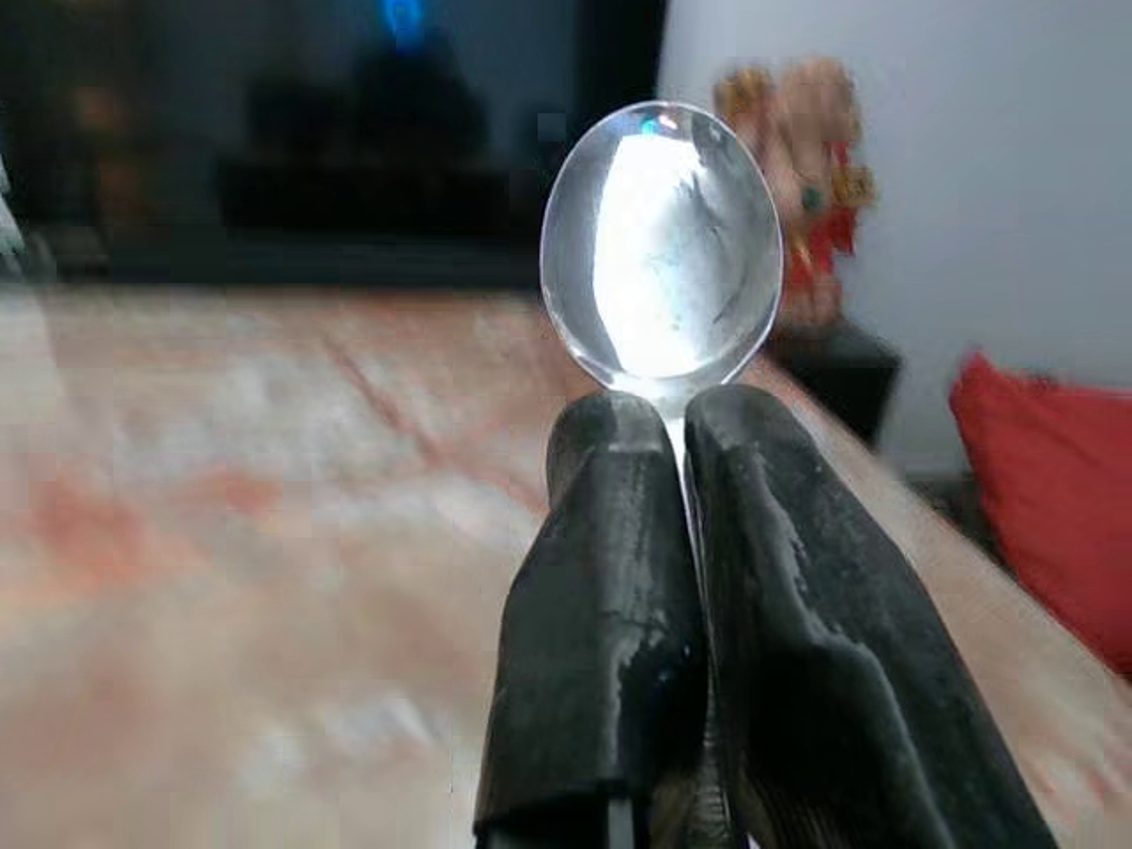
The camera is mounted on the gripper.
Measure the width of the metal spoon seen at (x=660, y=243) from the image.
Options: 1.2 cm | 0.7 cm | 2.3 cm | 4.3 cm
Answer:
4.3 cm
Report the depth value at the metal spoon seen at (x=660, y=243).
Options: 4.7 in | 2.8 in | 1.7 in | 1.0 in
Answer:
4.7 in
